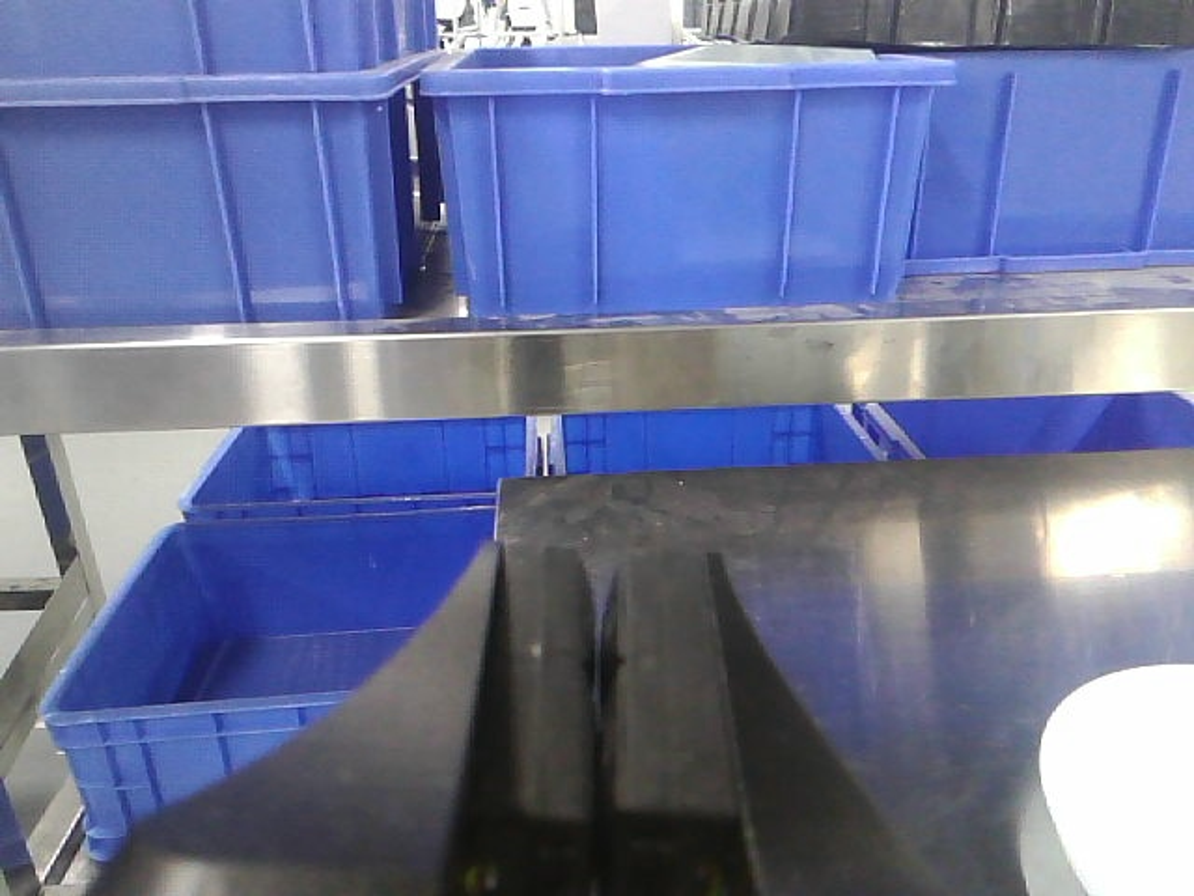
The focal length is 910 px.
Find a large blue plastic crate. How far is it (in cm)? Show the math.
Pixel: (180, 196)
Endpoints: (211, 76), (219, 322)
Size in the image = √((219 - 211)² + (322 - 76)²) = 246 px
Real size ≈ 16.1 cm
Depth = focal length × real size / size in the image = 910 × 16.1 / 246 = 59.6 cm
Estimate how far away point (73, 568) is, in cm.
159.3
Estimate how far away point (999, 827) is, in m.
0.36
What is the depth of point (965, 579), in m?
0.51
